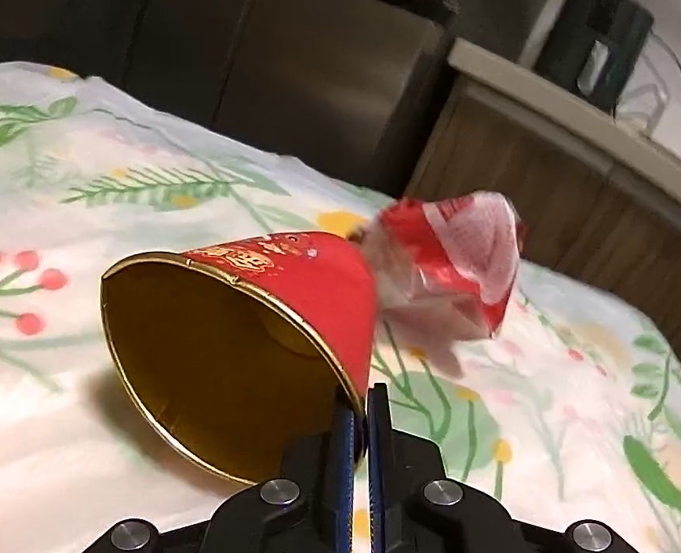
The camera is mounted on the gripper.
Q: Work out whether the point at 498,397 or the point at 266,343 is the more distant one.
Options: the point at 266,343 | the point at 498,397
A: the point at 498,397
Q: ok so the point at 60,161 and the point at 311,360, which one is further away from the camera in this shot
Options: the point at 60,161 | the point at 311,360
A: the point at 60,161
Q: which is deeper the point at 498,262 or the point at 401,153
Options: the point at 498,262 | the point at 401,153
A: the point at 401,153
Q: depth of the point at 515,457
Options: 304mm | 188mm | 117mm
A: 188mm
